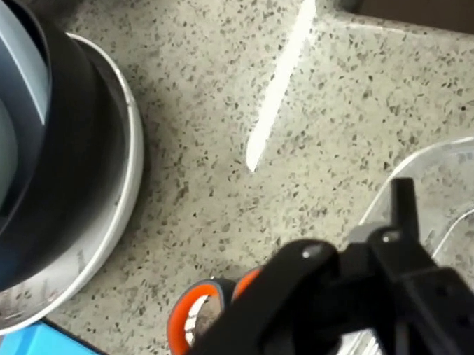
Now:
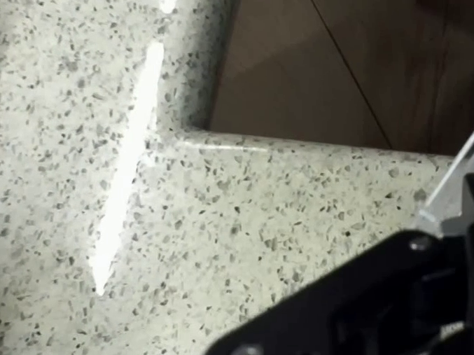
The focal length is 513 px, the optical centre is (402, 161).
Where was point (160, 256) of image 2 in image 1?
[303, 110]
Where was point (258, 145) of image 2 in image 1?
[396, 26]
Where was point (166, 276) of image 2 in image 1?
[306, 126]
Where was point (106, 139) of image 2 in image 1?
[273, 11]
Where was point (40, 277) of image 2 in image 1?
[212, 115]
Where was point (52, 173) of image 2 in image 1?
[229, 36]
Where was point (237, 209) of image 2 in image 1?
[370, 78]
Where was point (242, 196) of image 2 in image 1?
[376, 67]
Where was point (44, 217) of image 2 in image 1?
[220, 69]
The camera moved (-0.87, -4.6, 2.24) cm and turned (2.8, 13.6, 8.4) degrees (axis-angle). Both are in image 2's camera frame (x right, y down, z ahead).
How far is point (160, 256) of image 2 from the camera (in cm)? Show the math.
In image 1: (303, 110)
Lens distortion: small
With the camera's turn undone = (303, 110) rotated by (-2.8, -13.6, -8.4) degrees = (164, 158)
Shift in y = 158 - 256 = -98 px
Pixels from centre = 158 - 161 = -3 px
Depth = (focal length * move down - pixels from centre * move ahead) / shift = (513 * (-4.6) - (-3) * 2.24) / (-98) = (-2359.8 - (-6.72)) / (-98) = -2353.08 / (-98) = 24.0 cm
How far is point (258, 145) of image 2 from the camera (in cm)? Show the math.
In image 1: (396, 26)
Lens distortion: small
With the camera's turn undone = (396, 26) rotated by (-2.8, -13.6, -8.4) degrees = (254, 60)
Shift in y = 60 - 145 = -85 px
Pixels from centre = 60 - 161 = -101 px
Depth = (focal length * move down - pixels from centre * move ahead) / shift = (513 * (-4.6) - (-101) * 2.24) / (-85) = (-2359.8 - (-226.24)) / (-85) = -2133.56 / (-85) = 25.1 cm
